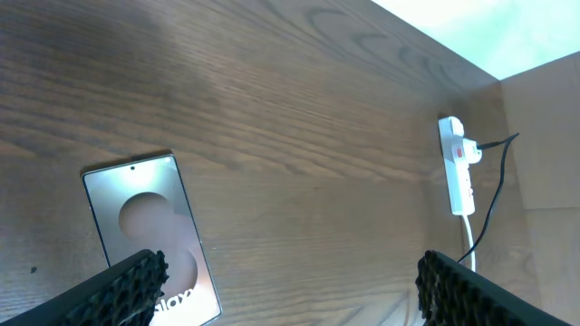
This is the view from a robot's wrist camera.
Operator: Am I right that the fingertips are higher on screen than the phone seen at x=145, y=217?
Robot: No.
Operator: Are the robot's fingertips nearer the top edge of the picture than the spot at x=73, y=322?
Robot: Yes.
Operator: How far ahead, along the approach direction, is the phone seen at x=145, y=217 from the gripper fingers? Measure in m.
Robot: 0.140 m.
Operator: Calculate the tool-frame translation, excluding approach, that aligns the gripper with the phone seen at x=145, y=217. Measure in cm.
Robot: Left by 12.9 cm / down by 8.5 cm.
